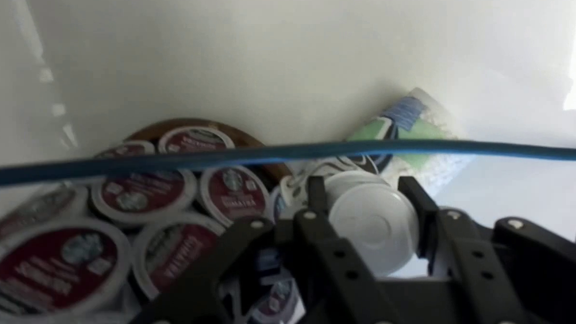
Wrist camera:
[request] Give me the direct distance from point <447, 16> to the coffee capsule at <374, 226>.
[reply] 171 millimeters
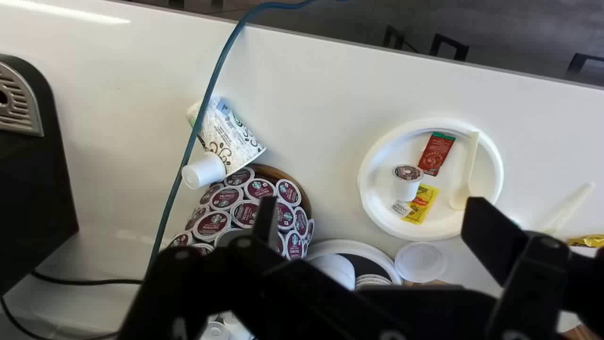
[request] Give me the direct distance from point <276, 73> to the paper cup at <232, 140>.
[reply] 123 millimeters
